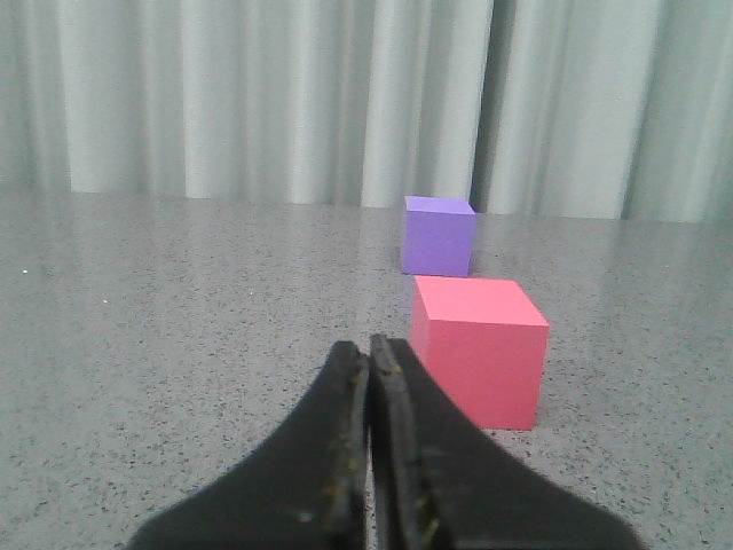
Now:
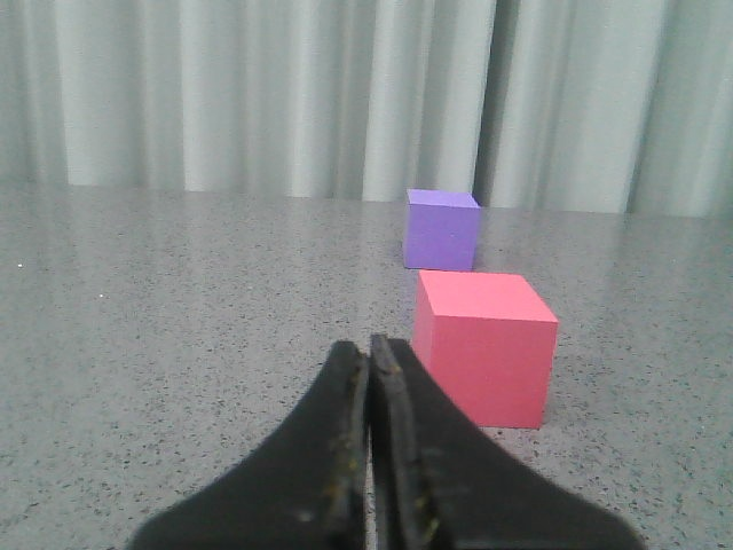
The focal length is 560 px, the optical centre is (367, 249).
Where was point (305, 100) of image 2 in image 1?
[304, 107]
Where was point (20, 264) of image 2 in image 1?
[25, 270]
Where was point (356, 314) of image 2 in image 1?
[355, 319]
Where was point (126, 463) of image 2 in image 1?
[132, 463]
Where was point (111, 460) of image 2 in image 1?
[117, 460]
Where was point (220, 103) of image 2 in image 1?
[221, 111]
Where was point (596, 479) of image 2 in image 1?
[585, 479]
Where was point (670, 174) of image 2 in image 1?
[665, 180]
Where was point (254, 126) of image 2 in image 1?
[255, 133]
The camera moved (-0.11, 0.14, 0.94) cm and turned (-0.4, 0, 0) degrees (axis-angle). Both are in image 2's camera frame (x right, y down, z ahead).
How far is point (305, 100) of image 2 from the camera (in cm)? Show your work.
Same point in image 1: (304, 107)
Lens distortion: small
With the camera's turn undone = (304, 107) rotated by (0.4, 0, 0) degrees = (304, 103)
Shift in y = 103 − 100 = 3 px, too small to triangulate
Depth by eye ≈ 69.6 cm
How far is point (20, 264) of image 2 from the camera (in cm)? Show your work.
Same point in image 1: (25, 270)
Lens distortion: small
With the camera's turn undone = (25, 270) rotated by (0.4, 0, 0) degrees = (25, 266)
Shift in x = 25 − 20 = 5 px, too small to triangulate
Depth by eye ≈ 45.1 cm
